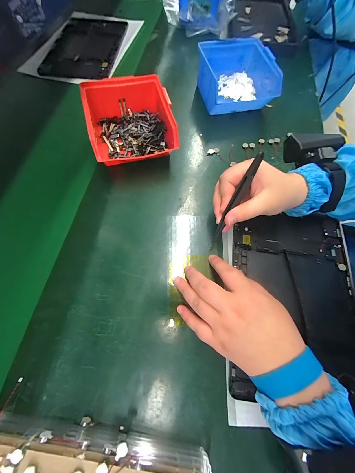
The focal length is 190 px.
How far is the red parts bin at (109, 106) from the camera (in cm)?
30.1
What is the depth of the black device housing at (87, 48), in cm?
46.0
